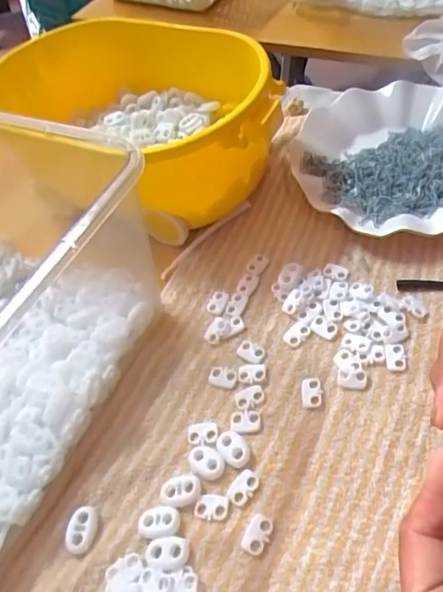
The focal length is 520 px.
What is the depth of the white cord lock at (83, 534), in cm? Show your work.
Endpoints: (90, 505), (73, 556)
Real size: about 2.9 cm
Size in pixels = sqrt((90 - 73)^2 + (556 - 505)^2) = 54 px
Distance = focal length * real size / size in pixels = 520 * 2.9 / 54 = 27.9 cm
